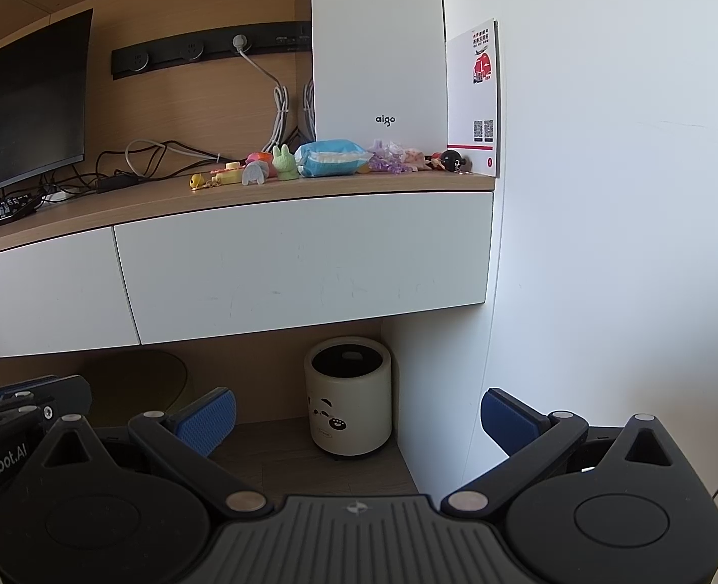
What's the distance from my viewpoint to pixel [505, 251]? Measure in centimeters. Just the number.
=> 45.5
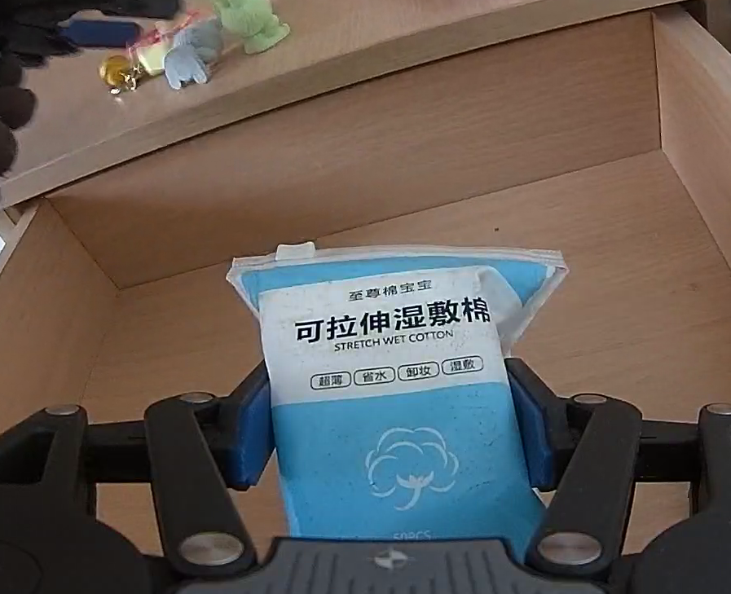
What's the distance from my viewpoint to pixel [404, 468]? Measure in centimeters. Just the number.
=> 10.8
